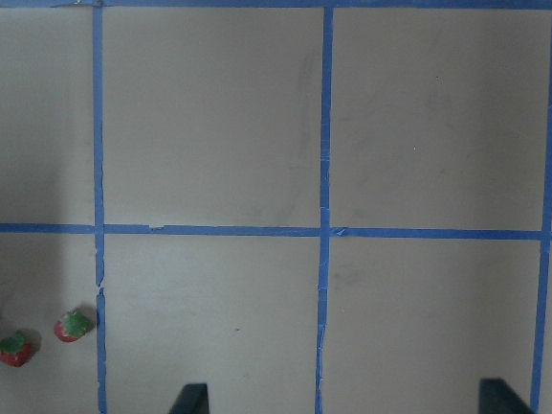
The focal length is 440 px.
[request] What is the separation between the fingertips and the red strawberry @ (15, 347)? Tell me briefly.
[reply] Around 0.450 m, I'd say.
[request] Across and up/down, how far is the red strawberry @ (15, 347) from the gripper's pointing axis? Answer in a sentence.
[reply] It's 0.325 m left and 0.097 m down in the gripper's frame.
